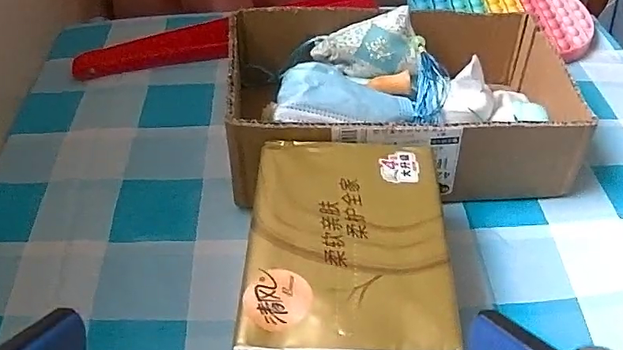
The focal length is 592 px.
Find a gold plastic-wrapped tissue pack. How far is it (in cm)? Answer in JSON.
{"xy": [348, 285], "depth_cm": 24.9}
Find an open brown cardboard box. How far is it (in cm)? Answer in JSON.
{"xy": [512, 150], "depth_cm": 33.5}
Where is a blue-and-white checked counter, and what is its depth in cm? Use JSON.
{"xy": [142, 197], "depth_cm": 38.1}
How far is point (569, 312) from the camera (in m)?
0.301
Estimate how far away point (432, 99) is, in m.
0.362
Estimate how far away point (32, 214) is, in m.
0.374
